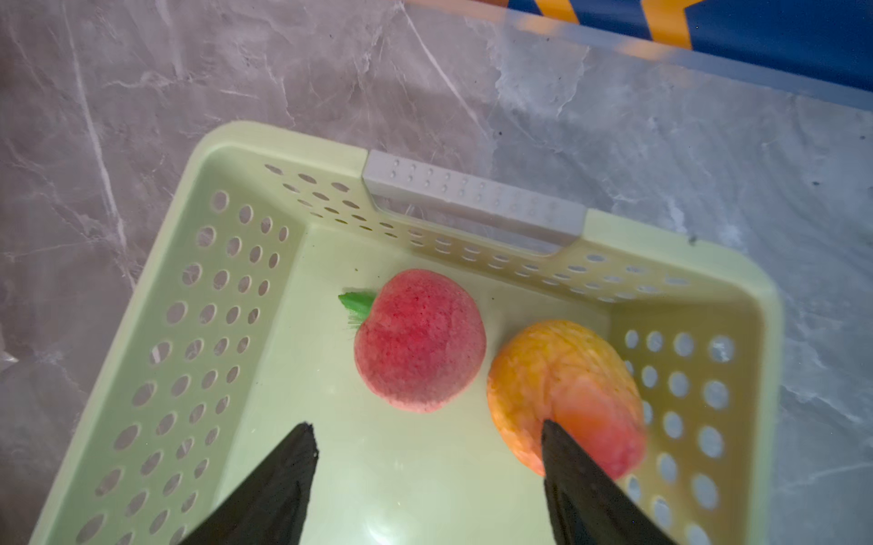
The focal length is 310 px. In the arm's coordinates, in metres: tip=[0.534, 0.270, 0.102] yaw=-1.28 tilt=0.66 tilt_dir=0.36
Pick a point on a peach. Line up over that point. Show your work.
Peach: at (420, 339)
Spot straight below the gripper: (432, 413)
Offset right in the image ≈ -0.005 m
Offset up in the image ≈ 0.029 m
Image right, in the arm's axes = (cos(yaw), sin(yaw)) = (cos(-1.28), sin(-1.28)) = (0.287, -0.958)
Image up, in the arm's axes = (-sin(yaw), cos(yaw)) = (0.958, 0.287)
Move = offset right * image right + offset up * image up = -0.005 * (0.287, -0.958) + 0.029 * (0.958, 0.287) = (0.026, 0.013) m
New position = tip + move = (0.534, 0.270) + (0.026, 0.013) = (0.560, 0.283) m
Distance to move = sqrt(0.026^2 + 0.013^2) = 0.029 m
Lined up before moving (within 0.02 m)? 0.029 >= 0.02, so no
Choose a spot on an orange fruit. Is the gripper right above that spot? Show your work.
Orange fruit: at (557, 378)
Spot straight below the gripper: (432, 413)
Offset right in the image ≈ 0.049 m
Offset up in the image ≈ 0.016 m
Image right, in the arm's axes = (cos(yaw), sin(yaw)) = (cos(-1.28), sin(-1.28)) = (0.287, -0.958)
Image up, in the arm's axes = (-sin(yaw), cos(yaw)) = (0.958, 0.287)
Move = offset right * image right + offset up * image up = 0.049 * (0.287, -0.958) + 0.016 * (0.958, 0.287) = (0.029, -0.042) m
New position = tip + move = (0.534, 0.270) + (0.029, -0.042) = (0.563, 0.228) m
Distance to move = sqrt(0.029^2 + (-0.042)^2) = 0.051 m
Lined up (within 0.02 m)? 0.051 >= 0.02, so no
